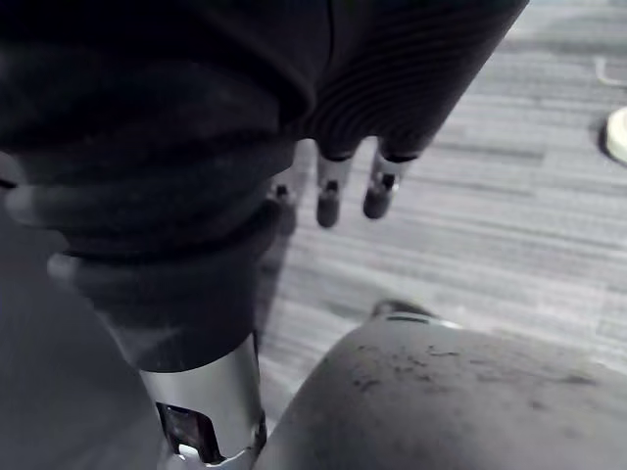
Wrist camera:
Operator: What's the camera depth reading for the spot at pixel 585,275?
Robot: 46.4 cm
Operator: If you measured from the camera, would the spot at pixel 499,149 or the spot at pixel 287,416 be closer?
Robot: the spot at pixel 287,416
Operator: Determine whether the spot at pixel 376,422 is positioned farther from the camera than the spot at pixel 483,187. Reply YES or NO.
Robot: NO
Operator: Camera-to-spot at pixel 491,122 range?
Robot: 52.2 cm
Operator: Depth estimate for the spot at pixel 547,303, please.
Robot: 47.7 cm
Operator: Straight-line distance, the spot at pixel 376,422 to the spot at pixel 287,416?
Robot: 3.2 cm
